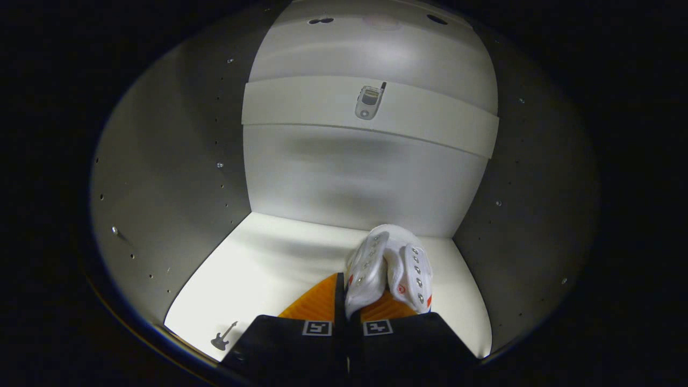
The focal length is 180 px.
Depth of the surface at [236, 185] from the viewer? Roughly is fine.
21 centimetres

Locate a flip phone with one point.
[369, 101]

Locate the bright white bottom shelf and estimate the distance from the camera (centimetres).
[269, 269], 17 centimetres

